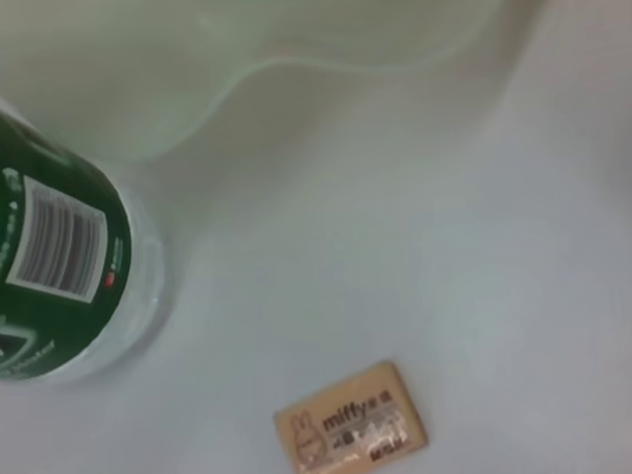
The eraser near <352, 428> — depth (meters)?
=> Looks like 0.197 meters.
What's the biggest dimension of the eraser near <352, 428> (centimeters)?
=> Maybe 3.2 centimeters.
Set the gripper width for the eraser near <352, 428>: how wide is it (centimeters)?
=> Probably around 2.2 centimeters.
